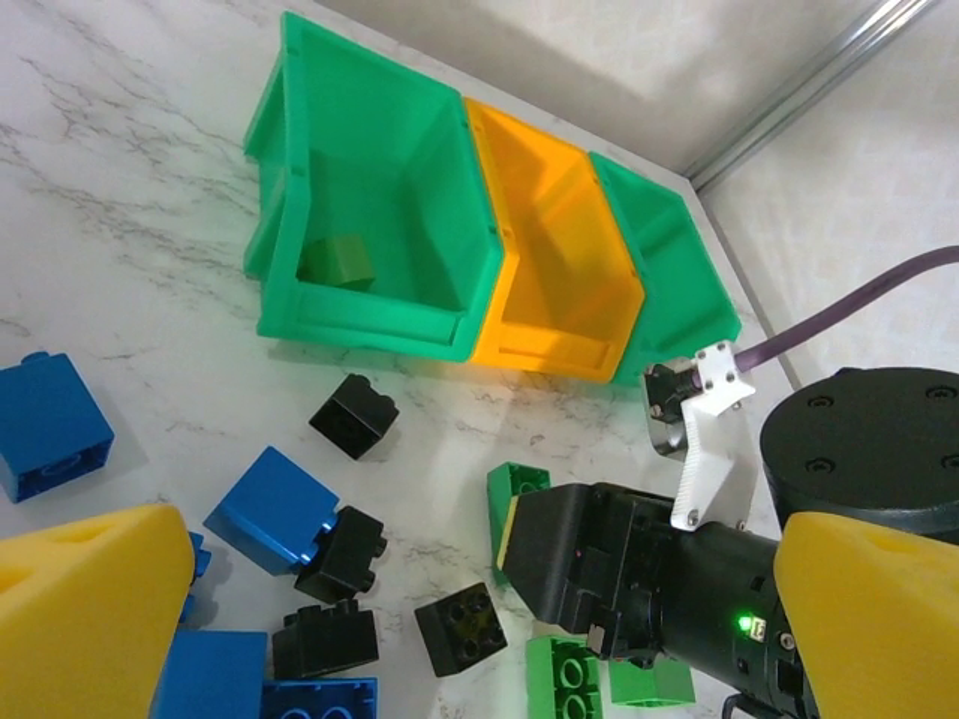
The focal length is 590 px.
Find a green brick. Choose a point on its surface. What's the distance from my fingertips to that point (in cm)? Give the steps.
Where the fingertips would meet: at (483, 539), depth ≈ 9.5 cm
Green brick: at (561, 665), depth ≈ 28.4 cm
Ahead = object depth − fingertip depth = 28.4 − 9.5 = 18.9 cm
Right of the fingertips ≈ 4.0 cm
Down from the fingertips ≈ 12.1 cm
Distance = √(ahead² + right² + down²) = √(18.9² + 4.0² + 12.1²) = 22.8 cm
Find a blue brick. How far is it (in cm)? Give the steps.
Position in the image: (274, 513)
Edge pixels: (236, 484), (317, 546)
Apparent span = √((317 − 236)² + (546 − 484)²) = 102 px
Actual span ≈ 4.1 cm
Distance from the camera = focal length × actual span / apparent span = 590 × 4.1 / 102 = 23.7 cm
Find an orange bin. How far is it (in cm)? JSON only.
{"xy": [567, 295], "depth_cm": 44.3}
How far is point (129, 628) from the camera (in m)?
0.078
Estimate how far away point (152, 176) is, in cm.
31.4
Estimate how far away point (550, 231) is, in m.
0.471
